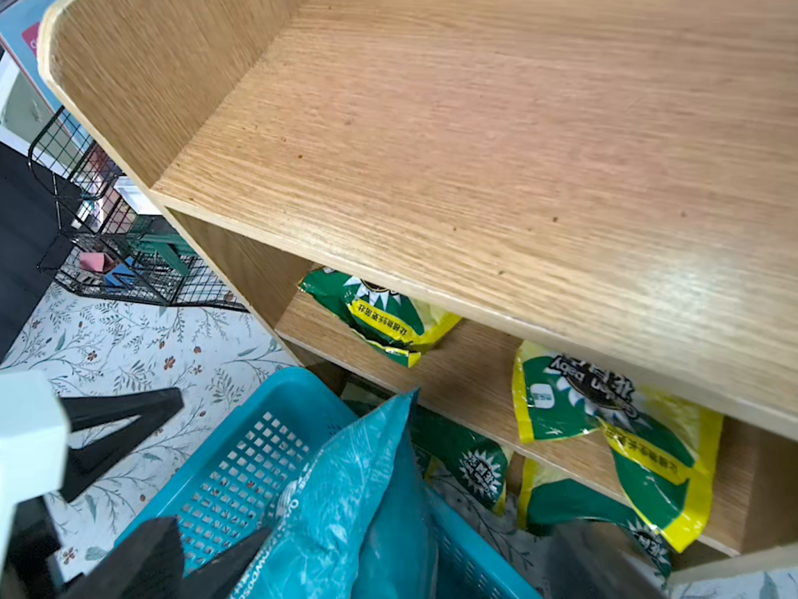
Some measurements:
Using clock directions with 12 straight ahead, is the teal basket at x=266, y=440 nearer 3 o'clock or 9 o'clock for someone in front of the camera facing it?
3 o'clock.
Is the shelf board at x=632, y=128 farther from the left or right edge of the photo?
Left.
